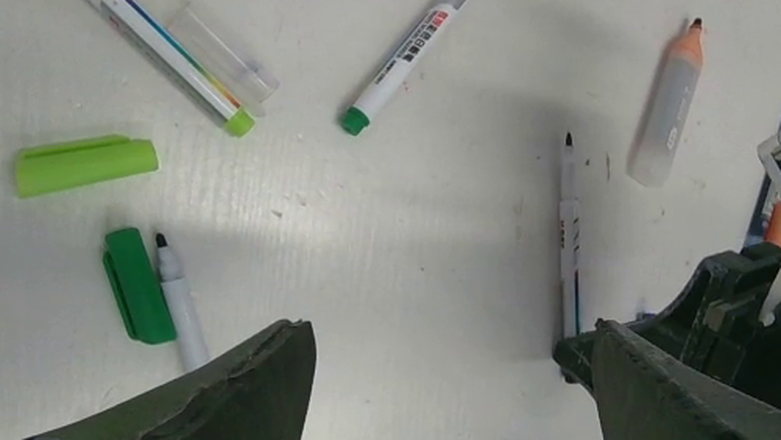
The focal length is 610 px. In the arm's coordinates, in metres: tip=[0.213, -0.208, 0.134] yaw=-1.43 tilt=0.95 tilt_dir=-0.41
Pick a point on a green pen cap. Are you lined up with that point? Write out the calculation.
Green pen cap: at (63, 167)
Where the gripper would land if it went straight down: (279, 278)
Offset right in the image: about -0.073 m
Offset up in the image: about 0.043 m
Image right, in the arm's axes = (cos(yaw), sin(yaw)) = (cos(-1.43), sin(-1.43)) = (0.140, -0.990)
Image up, in the arm's axes = (-sin(yaw), cos(yaw)) = (0.990, 0.140)
Move = offset right * image right + offset up * image up = -0.073 * (0.140, -0.990) + 0.043 * (0.990, 0.140) = (0.032, 0.078) m
Goal = tip + move = (0.213, -0.208) + (0.032, 0.078) = (0.245, -0.130) m
Length of the move = sqrt(0.032^2 + 0.078^2) = 0.084 m
Lined up (within 0.02 m)? 0.084 >= 0.02, so no
